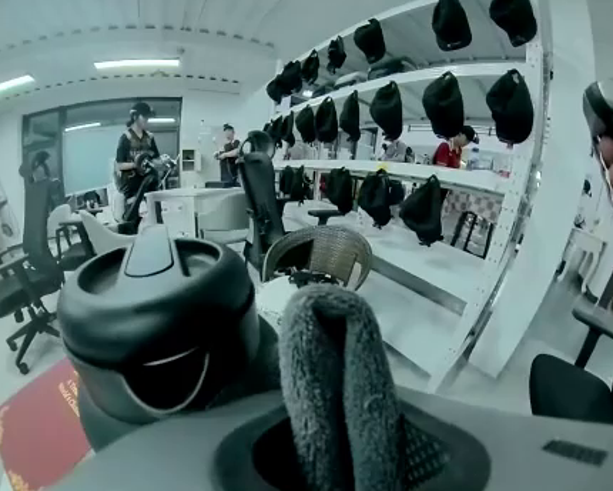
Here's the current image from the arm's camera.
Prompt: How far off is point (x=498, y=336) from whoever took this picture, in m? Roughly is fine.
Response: Around 0.85 m.

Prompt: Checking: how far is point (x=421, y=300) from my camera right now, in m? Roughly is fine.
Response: The camera is 1.39 m from point (x=421, y=300).

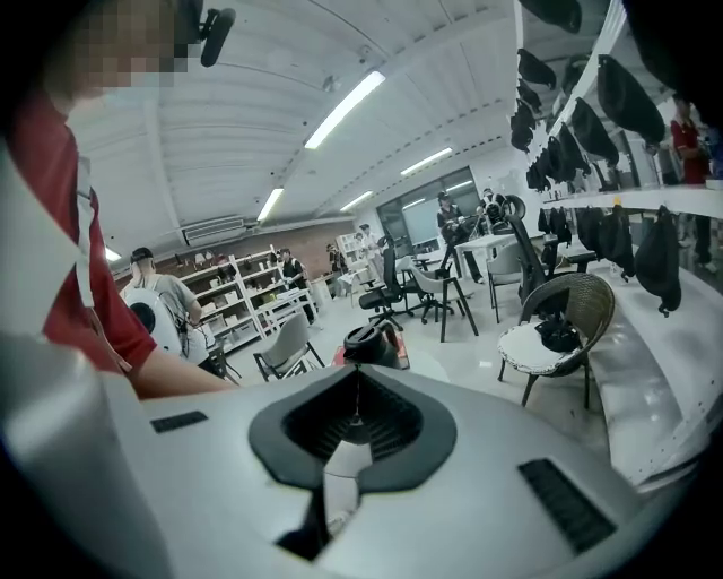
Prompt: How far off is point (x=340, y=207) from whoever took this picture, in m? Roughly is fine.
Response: Around 4.62 m.

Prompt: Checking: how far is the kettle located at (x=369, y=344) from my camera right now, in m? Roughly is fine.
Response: The camera is 0.35 m from the kettle located at (x=369, y=344).

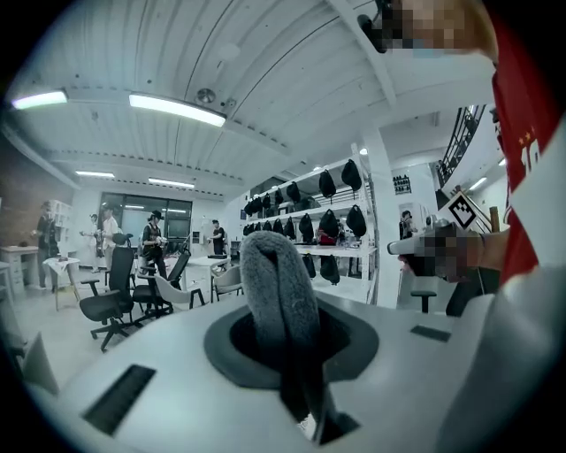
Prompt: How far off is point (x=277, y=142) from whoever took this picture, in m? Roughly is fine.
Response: Around 2.26 m.

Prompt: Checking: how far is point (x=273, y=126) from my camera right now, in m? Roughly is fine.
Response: The camera is 1.88 m from point (x=273, y=126).

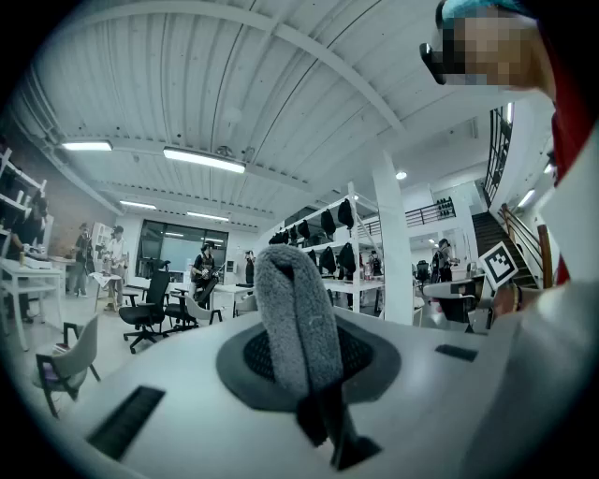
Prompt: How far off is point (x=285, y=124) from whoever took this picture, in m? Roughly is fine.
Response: Around 1.53 m.

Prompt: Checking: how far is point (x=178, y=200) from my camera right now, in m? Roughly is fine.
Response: The camera is 2.99 m from point (x=178, y=200).

